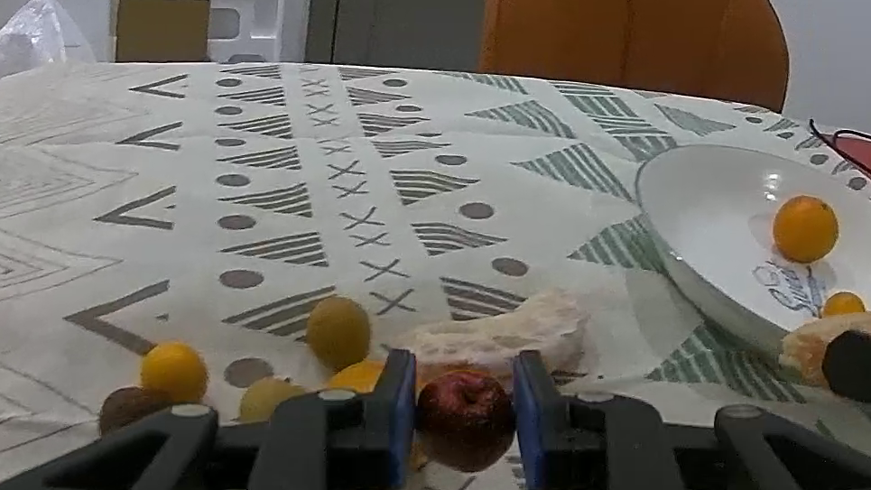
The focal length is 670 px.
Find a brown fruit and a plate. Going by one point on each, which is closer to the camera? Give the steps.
Brown fruit: at (338, 331), depth ≈ 24.6 cm
Plate: at (708, 201), depth ≈ 39.0 cm
Depths: 24.6 < 39.0
Closer: brown fruit
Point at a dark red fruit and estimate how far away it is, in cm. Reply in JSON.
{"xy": [463, 409], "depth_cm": 12.6}
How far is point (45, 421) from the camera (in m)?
0.193
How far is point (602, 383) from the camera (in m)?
0.269
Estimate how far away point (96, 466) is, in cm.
7.3
